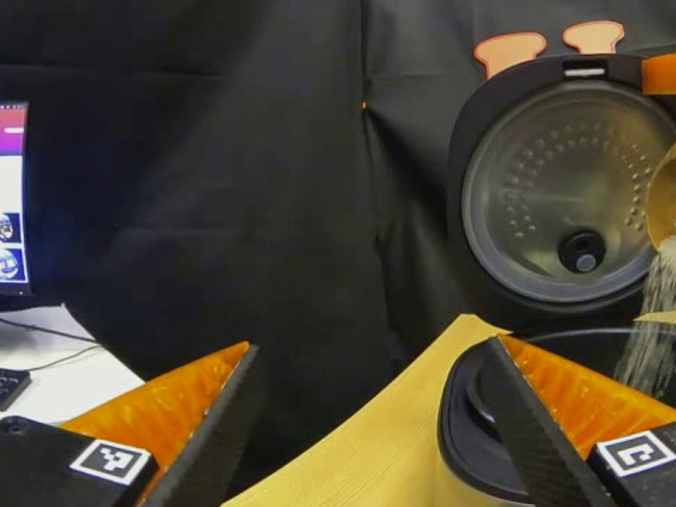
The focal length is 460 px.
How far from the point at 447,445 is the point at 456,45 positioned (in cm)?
89.9

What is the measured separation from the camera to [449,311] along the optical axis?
38.40 inches

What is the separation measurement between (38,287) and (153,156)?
348 mm

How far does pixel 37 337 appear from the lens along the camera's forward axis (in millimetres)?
573

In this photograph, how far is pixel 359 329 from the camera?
3.465 ft

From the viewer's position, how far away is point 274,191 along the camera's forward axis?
891mm

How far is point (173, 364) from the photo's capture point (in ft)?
2.712

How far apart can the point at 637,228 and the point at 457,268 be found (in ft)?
0.508

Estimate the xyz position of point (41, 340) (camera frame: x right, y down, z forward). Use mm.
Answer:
(-450, 180, 566)

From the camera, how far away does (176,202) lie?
78.4 centimetres

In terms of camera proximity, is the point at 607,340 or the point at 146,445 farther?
the point at 607,340

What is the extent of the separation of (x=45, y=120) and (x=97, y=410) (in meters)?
0.691

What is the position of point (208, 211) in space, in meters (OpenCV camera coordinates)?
(-0.246, -0.083, 0.822)

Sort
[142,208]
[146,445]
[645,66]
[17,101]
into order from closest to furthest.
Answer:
[146,445] → [645,66] → [17,101] → [142,208]

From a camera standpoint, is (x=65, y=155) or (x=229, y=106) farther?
(x=229, y=106)

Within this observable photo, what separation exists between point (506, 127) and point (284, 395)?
85.1cm

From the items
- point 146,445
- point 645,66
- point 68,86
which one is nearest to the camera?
point 146,445

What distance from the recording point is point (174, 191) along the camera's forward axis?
0.780 metres

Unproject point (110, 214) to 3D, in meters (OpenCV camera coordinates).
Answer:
(-0.401, -0.058, 0.712)

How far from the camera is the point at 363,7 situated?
93.2 centimetres

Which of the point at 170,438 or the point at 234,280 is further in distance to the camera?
the point at 234,280

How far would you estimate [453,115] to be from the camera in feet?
2.801

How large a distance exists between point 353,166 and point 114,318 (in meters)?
0.636
